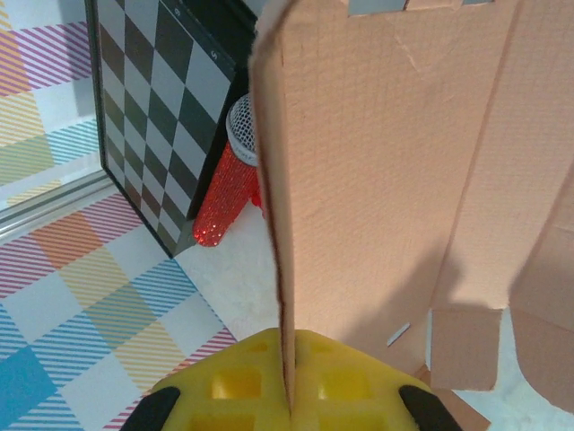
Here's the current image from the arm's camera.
From the lens, the spot at pixel (239, 319) is about 0.545m away.
From the lens, the spot at pixel (206, 294) is about 0.602m away.
From the lens, the spot at pixel (84, 380) is about 0.556m away.
From the lens, the spot at pixel (239, 304) is about 0.515m away.
From the lens, the spot at pixel (198, 402) is about 0.059m away.
From the lens, the spot at pixel (141, 204) is about 0.479m away.
